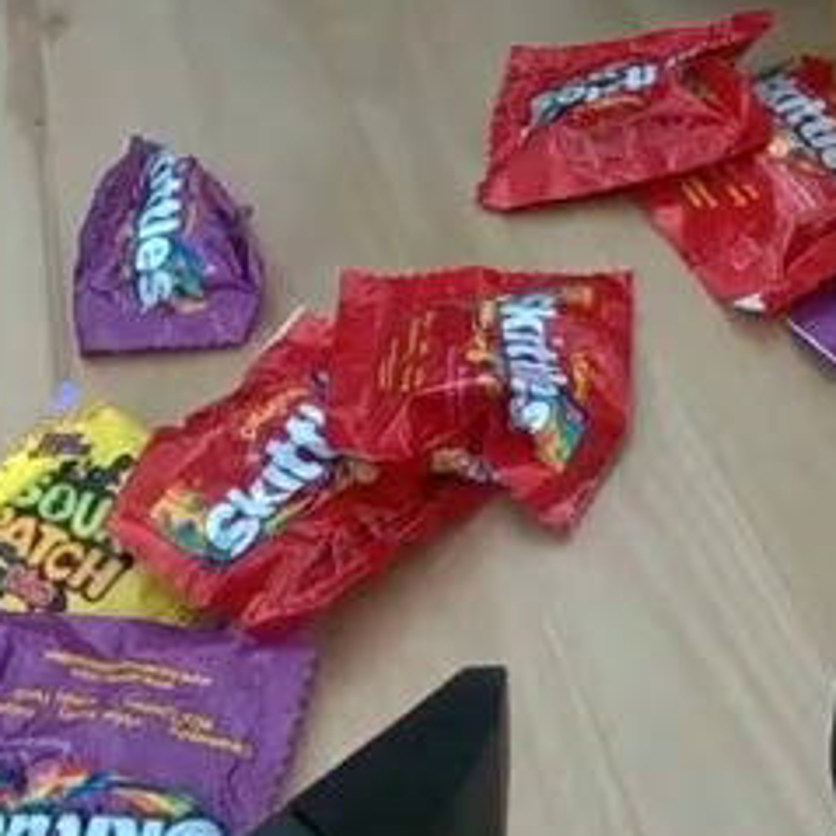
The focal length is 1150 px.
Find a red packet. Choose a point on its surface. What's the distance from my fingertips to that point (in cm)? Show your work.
Where the fingertips would meet: at (685, 706), depth ≈ 10.9 cm
Red packet: at (631, 106), depth ≈ 30.3 cm
Forward = object depth - fingertip depth = 30.3 - 10.9 = 19.4 cm
Right of the fingertips ≈ 0.4 cm
Down from the fingertips ≈ -12.6 cm
Straight-line distance = √(forward² + right² + down²) = √(19.4² + 0.4² + (-12.6)²) = 23.1 cm
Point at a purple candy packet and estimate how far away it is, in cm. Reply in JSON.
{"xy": [127, 718], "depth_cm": 21.6}
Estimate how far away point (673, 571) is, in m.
0.239
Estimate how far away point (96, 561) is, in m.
0.239
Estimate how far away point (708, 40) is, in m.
0.322
